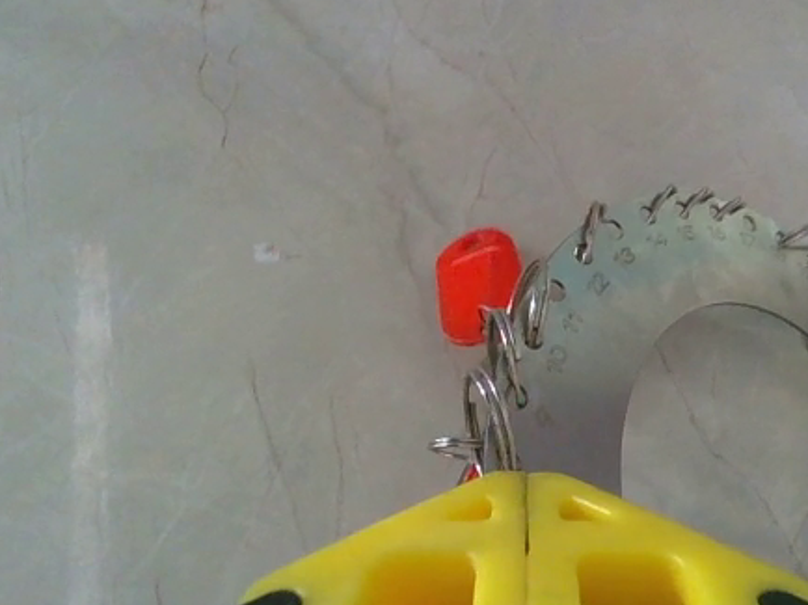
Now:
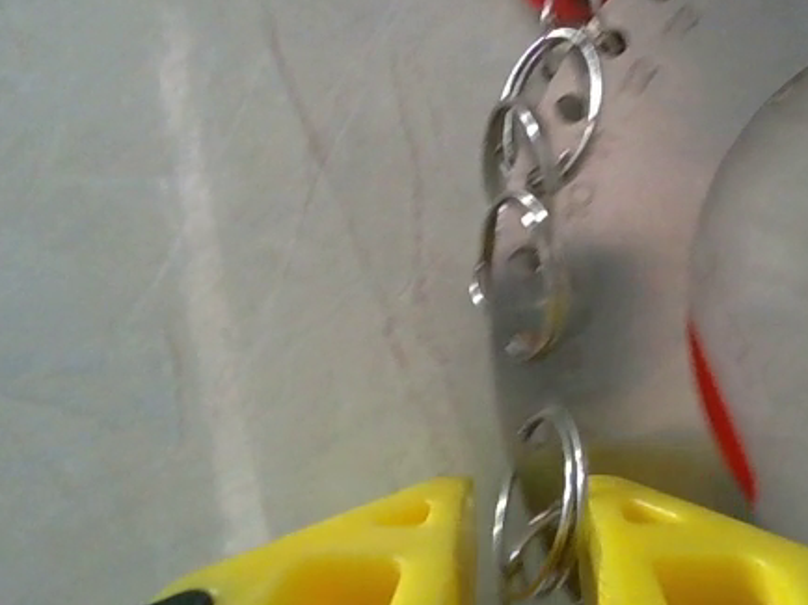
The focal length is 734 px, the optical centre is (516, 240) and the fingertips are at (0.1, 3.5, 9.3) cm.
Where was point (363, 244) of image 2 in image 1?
[302, 523]
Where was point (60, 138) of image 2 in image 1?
[98, 445]
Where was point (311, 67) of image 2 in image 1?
[277, 402]
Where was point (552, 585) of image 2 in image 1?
out of view
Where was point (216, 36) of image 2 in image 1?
[215, 378]
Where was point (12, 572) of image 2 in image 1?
out of view
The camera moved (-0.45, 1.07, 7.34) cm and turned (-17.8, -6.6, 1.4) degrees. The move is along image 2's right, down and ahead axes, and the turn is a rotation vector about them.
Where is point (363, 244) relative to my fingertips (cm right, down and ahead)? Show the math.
Match in image 1: (302, 523)
Lens distortion: small
With the camera's turn undone = (302, 523) rotated by (17.8, 6.6, -1.4) degrees = (406, 282)
Disparity in x = 406 - 363 = 43 px
Pixels from centre = 406 - 516 = -110 px
Depth = (focal length · move right - pixels from centre · move ahead) / disparity = (734 · (-0.45) - (-110) · 7.34) / 43 = (-330.3 - (-807.4)) / 43 = 477.1 / 43 = 11.1 cm
Right of the camera = (x - centre x) · depth / focal length = (363 - 516) · 11.1 / 734 = -2.3 cm
Down from the camera = (y - centre y) · depth / focal length = (244 - 240) · 11.1 / 734 = 0.1 cm
Offset = (right, down, depth) - fingertips = (-2.3, 0.1, 11.1) - (0.1, 3.5, 9.3) = (-2.4, -3.4, 1.8) cm
Between the fingers? no
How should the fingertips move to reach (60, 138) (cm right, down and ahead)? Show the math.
Match in image 1: (98, 445)
Lens distortion: small
With the camera's turn undone = (98, 445) rotated by (17.8, 6.6, -1.4) degrees = (219, 215)
Disparity in x = 219 - 60 = 159 px
Pixels from centre = 219 - 516 = -297 px
Depth = (focal length · move right - pixels from centre · move ahead) / disparity = (734 · (-0.45) - (-297) · 7.34) / 159 = (-330.3 - (-2179.98)) / 159 = 1849.68 / 159 = 11.6 cm
Right of the camera = (x - centre x) · depth / focal length = (60 - 516) · 11.6 / 734 = -7.2 cm
Down from the camera = (y - centre y) · depth / focal length = (138 - 240) · 11.6 / 734 = -1.6 cm
Offset = (right, down, depth) - fingertips = (-7.2, -1.6, 11.6) - (0.1, 3.5, 9.3) = (-7.3, -5.1, 2.3) cm
Between the fingers? no
